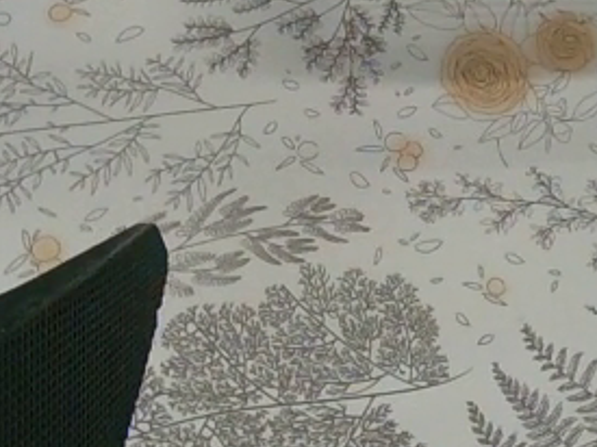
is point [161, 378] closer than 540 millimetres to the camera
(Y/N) Y.
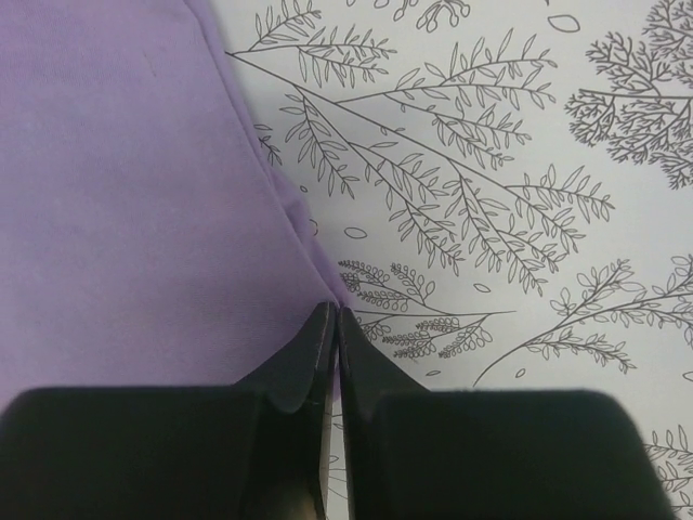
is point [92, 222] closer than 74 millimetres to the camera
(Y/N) N.
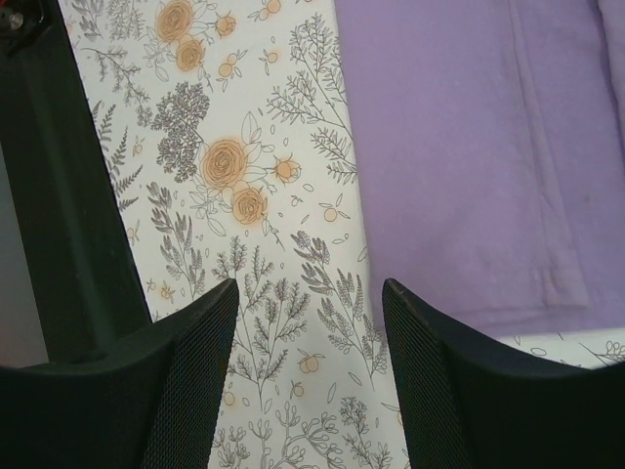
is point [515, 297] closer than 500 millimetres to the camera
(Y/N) Y.
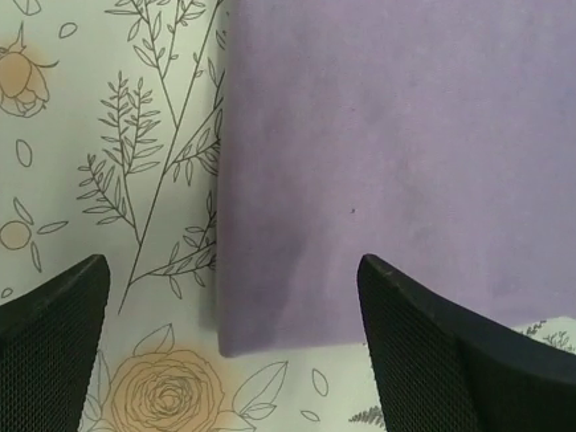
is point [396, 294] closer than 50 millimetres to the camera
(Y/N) N.
